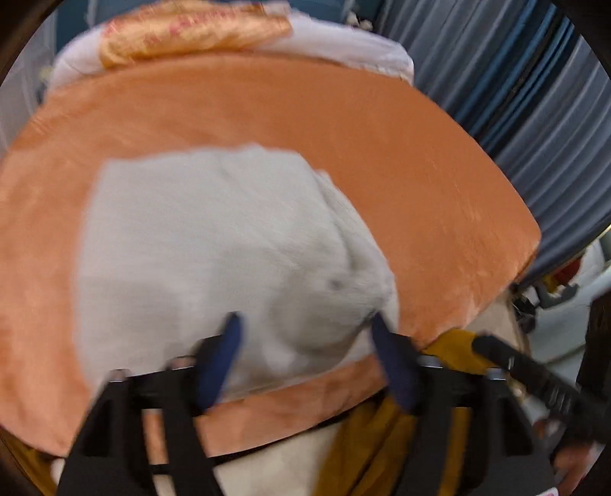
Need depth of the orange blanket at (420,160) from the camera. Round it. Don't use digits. Forty-five centimetres.
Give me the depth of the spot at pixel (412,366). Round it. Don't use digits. Seven centimetres.
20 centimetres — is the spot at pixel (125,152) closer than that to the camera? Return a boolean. False
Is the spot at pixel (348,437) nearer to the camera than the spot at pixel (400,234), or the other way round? The spot at pixel (348,437).
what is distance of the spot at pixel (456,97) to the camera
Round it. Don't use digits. One hundred centimetres.
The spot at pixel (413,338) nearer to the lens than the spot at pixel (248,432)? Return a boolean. False
